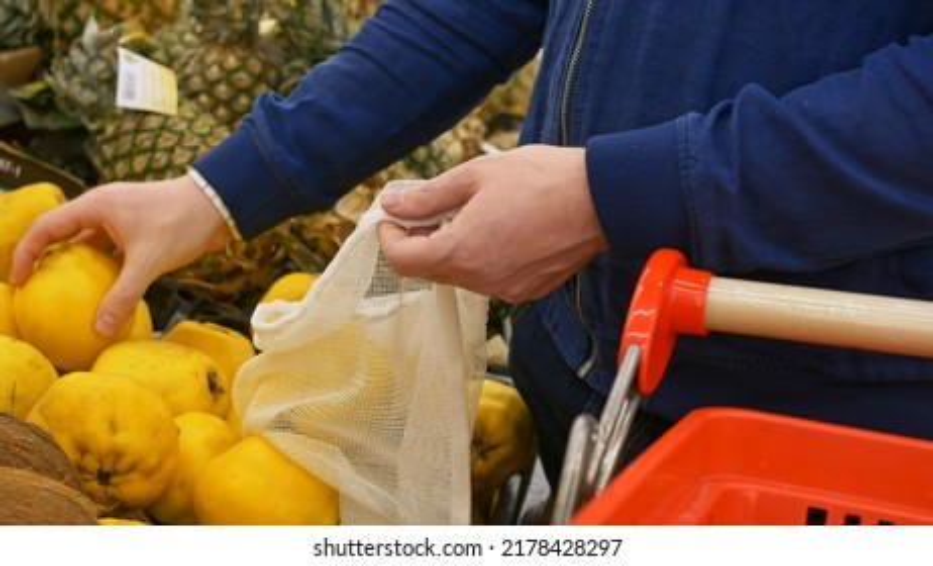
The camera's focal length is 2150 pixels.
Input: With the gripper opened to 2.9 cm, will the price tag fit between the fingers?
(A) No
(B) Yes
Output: A
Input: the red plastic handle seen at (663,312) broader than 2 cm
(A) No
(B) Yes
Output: B
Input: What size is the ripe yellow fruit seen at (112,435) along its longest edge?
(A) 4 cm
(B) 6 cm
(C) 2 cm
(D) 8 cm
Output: D
